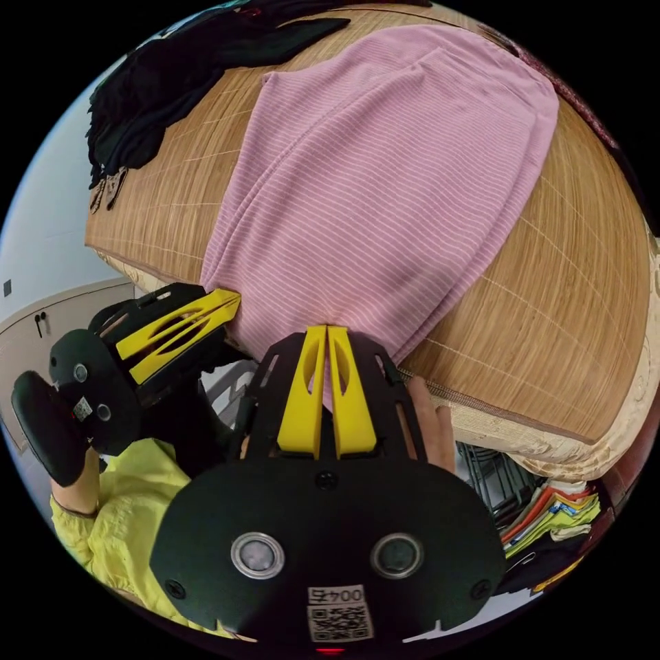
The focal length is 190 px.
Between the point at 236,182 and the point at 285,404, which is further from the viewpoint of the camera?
the point at 236,182

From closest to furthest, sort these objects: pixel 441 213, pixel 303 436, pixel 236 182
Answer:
pixel 303 436
pixel 441 213
pixel 236 182

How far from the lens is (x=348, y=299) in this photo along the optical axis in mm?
139

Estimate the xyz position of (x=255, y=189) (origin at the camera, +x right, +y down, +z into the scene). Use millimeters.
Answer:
(-63, -119, 124)

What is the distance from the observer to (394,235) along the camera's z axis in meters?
0.115

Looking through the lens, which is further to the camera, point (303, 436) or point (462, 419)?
point (462, 419)

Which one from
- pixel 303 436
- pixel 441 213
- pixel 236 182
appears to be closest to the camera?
pixel 303 436

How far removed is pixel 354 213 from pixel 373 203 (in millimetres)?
15

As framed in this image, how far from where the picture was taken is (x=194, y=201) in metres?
0.158

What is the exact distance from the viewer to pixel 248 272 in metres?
0.151

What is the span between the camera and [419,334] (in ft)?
0.431

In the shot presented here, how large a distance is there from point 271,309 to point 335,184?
10.9cm

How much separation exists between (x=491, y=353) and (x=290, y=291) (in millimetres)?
173

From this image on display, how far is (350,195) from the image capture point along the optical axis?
4.45 inches

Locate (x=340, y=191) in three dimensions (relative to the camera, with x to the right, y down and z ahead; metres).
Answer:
(0.006, -0.101, 0.114)

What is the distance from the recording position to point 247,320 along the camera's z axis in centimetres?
16.3

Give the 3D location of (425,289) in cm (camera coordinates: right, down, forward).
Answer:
(6.4, -3.0, 12.0)

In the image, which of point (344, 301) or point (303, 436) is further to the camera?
point (344, 301)

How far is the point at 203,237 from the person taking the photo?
0.165 meters

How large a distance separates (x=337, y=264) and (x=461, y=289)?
9.0 cm

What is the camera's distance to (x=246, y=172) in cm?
12.1

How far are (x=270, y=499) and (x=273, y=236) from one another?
157 mm
